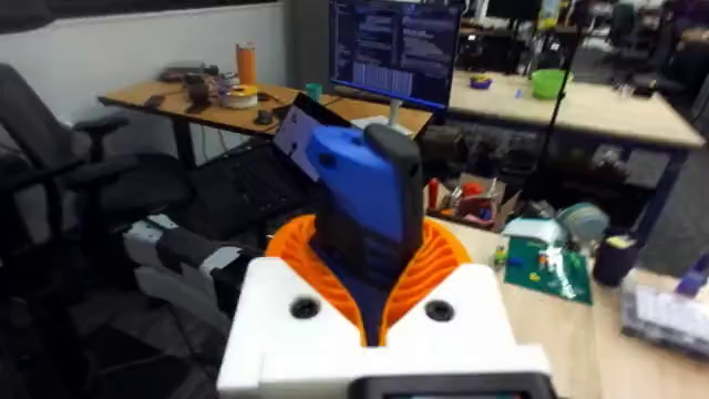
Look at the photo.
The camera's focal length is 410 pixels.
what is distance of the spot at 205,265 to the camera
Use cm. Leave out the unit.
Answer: 51.4
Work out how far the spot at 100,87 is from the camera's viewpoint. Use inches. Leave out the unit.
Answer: 82.5
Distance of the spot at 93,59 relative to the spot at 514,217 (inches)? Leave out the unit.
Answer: 83.7
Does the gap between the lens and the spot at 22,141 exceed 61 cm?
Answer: Yes
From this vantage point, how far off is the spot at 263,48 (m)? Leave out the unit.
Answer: 3.185
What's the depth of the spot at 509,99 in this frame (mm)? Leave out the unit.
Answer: 2287
